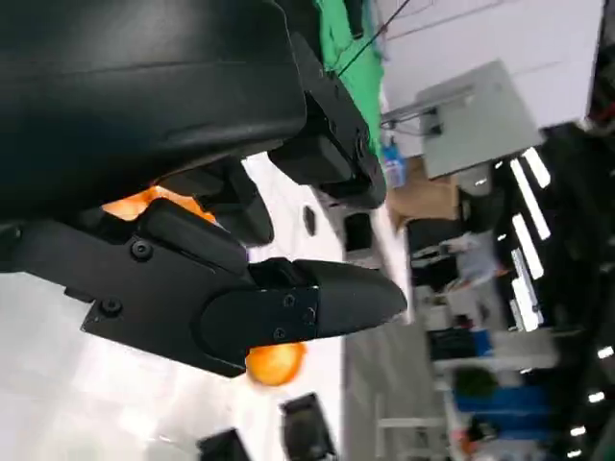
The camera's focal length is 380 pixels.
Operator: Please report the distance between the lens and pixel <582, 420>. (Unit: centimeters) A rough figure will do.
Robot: 393
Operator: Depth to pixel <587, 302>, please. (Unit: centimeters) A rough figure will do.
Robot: 407
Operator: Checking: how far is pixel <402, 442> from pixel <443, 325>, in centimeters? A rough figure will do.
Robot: 182
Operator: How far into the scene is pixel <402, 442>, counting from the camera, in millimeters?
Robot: 3549
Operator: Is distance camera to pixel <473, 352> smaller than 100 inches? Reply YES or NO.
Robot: NO
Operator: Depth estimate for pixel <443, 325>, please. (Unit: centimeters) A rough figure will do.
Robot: 495
